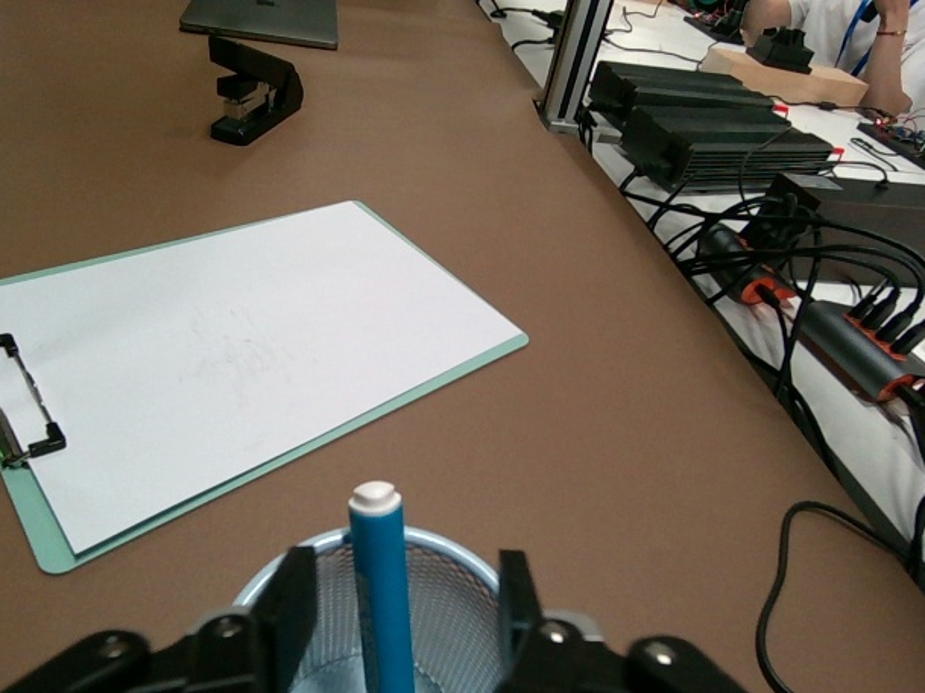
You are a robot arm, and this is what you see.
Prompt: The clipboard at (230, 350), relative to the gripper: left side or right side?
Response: Left.

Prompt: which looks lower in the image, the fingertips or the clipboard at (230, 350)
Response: The fingertips.

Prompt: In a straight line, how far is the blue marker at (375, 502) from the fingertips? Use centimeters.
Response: 2.5 cm.

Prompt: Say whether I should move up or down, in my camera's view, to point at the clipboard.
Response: Up.

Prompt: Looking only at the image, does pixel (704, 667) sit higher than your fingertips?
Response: No.

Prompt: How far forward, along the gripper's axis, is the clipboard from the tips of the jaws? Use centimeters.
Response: 20.5 cm.

